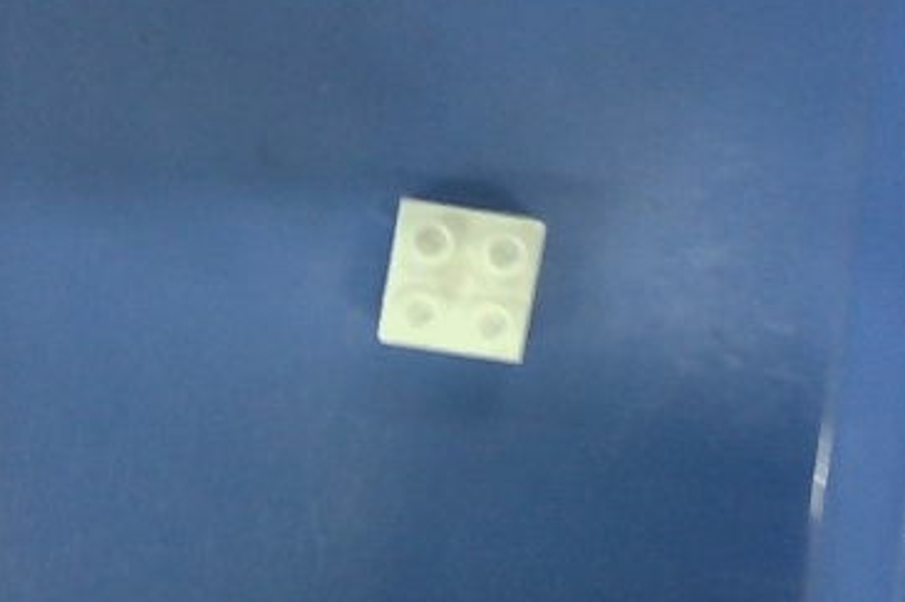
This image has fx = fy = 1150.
Give me the width of the block, please. Reply in plain English.

Close to 31 mm.

